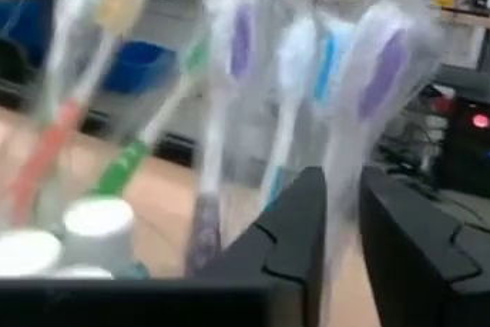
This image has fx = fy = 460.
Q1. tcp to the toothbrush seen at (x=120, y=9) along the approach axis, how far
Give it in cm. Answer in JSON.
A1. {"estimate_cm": 10.6}

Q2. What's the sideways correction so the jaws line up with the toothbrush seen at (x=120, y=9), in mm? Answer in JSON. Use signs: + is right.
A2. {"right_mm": -87}

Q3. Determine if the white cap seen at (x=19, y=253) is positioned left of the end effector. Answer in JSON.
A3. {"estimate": true}

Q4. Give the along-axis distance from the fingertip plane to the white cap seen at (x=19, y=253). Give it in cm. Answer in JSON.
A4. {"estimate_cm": 1.5}

